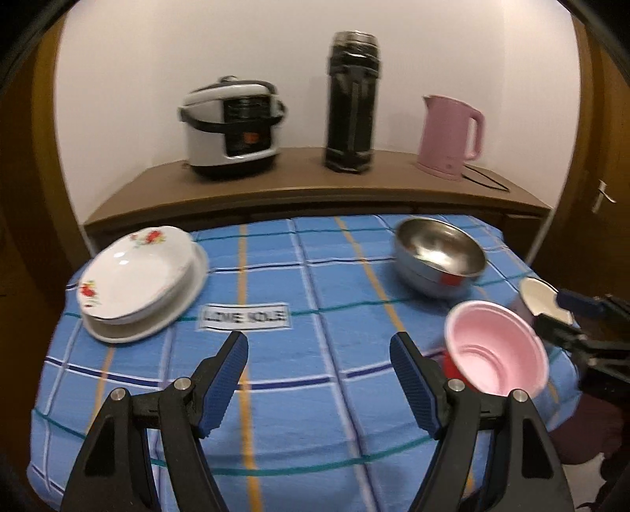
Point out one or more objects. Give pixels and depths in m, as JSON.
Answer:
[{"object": "rice cooker", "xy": [232, 126], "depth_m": 0.366}, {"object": "black flask", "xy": [352, 102], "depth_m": 0.383}, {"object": "pink kettle", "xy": [449, 134], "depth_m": 0.495}, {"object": "flowered white deep plate", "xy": [134, 272], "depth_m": 0.273}, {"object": "wooden sideboard", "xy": [315, 185], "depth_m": 0.419}]

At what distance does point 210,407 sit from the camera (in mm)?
67

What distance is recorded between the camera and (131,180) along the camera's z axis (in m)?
0.517

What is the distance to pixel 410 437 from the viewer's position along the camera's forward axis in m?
0.149

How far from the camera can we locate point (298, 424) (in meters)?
0.161

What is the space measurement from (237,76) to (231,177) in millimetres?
411

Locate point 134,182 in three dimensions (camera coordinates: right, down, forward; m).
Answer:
(-0.501, -0.242, 0.491)

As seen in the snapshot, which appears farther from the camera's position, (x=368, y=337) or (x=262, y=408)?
(x=368, y=337)

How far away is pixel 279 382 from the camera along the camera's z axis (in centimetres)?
19.0

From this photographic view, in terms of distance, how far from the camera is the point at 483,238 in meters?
0.404

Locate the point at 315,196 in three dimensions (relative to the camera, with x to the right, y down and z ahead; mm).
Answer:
(-2, -134, 421)

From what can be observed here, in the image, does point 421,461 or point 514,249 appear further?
point 514,249

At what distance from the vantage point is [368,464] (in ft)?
0.439

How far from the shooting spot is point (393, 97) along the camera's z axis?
2.130 ft

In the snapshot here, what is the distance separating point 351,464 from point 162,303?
23.2cm

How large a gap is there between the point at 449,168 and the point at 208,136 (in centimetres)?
58.9

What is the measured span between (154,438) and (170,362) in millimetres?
80

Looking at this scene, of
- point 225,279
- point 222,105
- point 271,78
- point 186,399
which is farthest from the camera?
point 271,78
